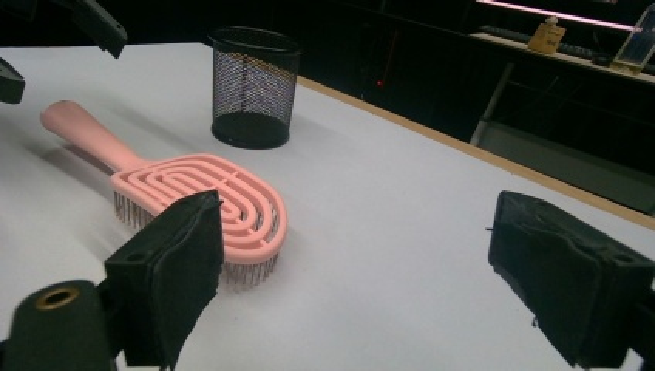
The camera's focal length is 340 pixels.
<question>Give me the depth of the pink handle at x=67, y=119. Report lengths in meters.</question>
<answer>0.251 meters</answer>
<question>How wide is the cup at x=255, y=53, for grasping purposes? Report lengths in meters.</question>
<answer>0.076 meters</answer>
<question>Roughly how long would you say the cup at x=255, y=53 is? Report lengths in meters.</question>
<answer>0.128 meters</answer>
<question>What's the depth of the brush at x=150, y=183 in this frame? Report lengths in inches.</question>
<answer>8.0 inches</answer>
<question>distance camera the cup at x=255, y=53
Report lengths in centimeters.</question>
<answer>28.6 centimeters</answer>
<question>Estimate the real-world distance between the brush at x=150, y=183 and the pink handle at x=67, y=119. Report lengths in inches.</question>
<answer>4.4 inches</answer>
